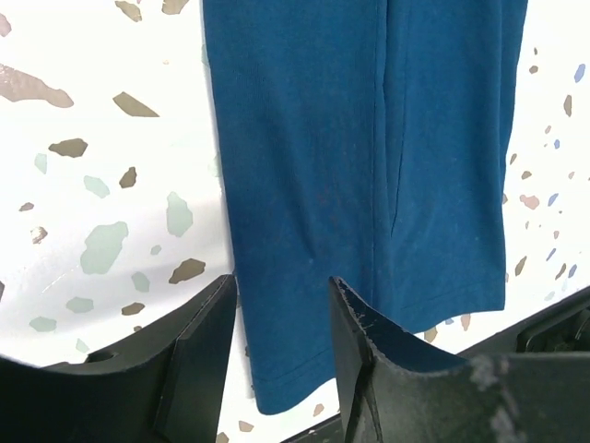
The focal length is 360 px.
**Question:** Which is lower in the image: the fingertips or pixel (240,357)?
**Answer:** In the image, pixel (240,357) appears lower than the fingertips.

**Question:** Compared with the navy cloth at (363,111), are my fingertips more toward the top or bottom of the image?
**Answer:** The fingertips are nearer the bottom of the image than the navy cloth at (363,111).

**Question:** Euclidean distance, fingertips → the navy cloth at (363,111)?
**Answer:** It's 4.3 in.

